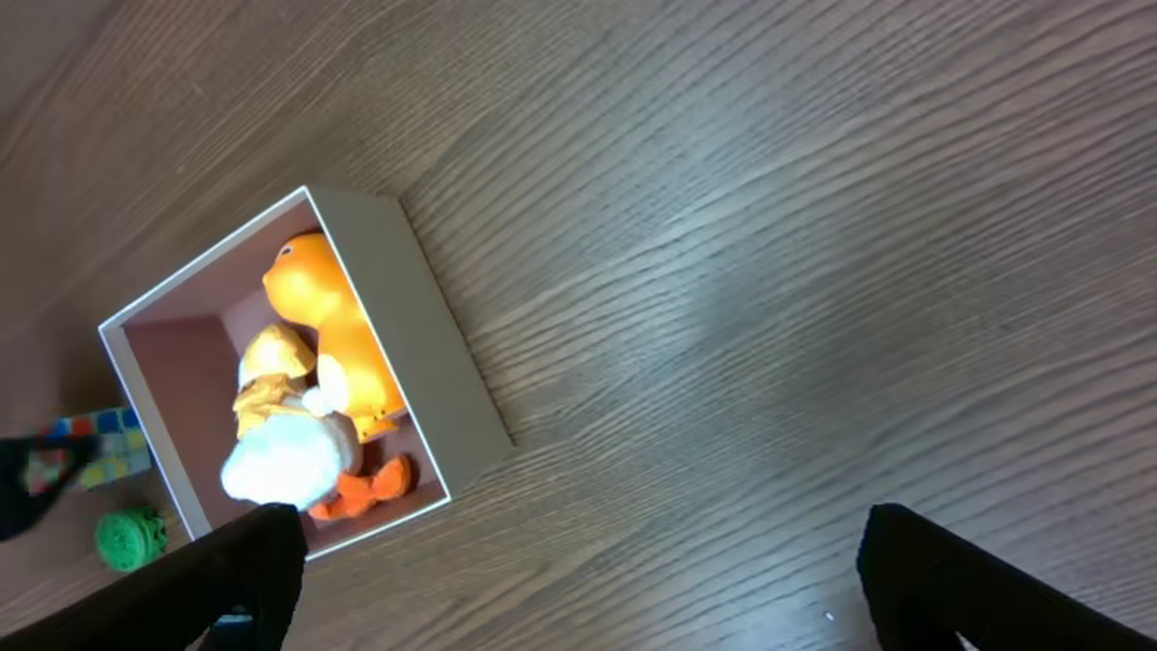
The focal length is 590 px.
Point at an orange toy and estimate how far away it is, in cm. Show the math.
Position in the image: (308, 286)
Endpoints: (284, 246), (371, 437)
Apparent size = √((371 − 284)² + (437 − 246)²) = 210 px
True size ≈ 13.1 cm
Distance = focal length × true size / apparent size = 590 × 13.1 / 210 = 36.8 cm
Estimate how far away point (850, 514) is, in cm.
34.4
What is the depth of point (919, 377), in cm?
32.6
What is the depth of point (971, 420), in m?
0.320
